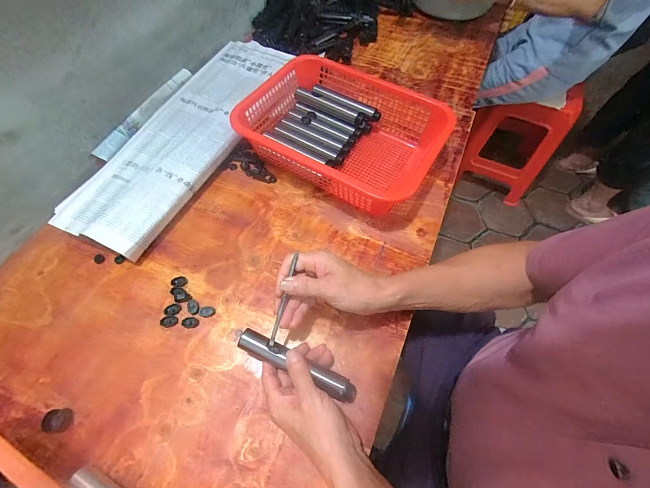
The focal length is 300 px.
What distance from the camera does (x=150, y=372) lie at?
1.284 ft

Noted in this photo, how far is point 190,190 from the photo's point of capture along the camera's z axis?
19.43 inches

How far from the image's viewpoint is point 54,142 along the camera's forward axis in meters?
0.46

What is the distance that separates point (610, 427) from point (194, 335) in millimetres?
428

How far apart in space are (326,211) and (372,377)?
27.3cm

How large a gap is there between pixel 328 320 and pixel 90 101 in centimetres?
53.7

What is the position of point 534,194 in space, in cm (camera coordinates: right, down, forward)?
(96.6, -22.9, 136.4)

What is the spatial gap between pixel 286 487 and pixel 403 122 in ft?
1.97

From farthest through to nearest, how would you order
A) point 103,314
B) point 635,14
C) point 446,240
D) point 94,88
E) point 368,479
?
point 446,240
point 635,14
point 94,88
point 103,314
point 368,479

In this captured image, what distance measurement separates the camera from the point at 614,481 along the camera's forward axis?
0.17 meters

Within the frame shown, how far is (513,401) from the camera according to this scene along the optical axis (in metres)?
0.28

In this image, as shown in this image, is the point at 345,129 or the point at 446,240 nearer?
the point at 345,129

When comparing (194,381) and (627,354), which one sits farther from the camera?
(194,381)

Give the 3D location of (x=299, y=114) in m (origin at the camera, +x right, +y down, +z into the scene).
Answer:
(-0.051, -0.260, 0.595)

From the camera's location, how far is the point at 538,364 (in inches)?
10.79

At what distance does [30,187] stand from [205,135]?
0.27 m

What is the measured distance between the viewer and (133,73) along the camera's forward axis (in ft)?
1.82

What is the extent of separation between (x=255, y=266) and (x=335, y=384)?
21.2 centimetres

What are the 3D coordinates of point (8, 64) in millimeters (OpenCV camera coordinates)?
(-422, -239, 395)

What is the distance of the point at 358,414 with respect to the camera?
0.37 meters

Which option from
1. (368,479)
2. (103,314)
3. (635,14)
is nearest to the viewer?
(368,479)

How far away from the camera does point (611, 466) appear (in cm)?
17.7

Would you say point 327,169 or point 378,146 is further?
point 378,146
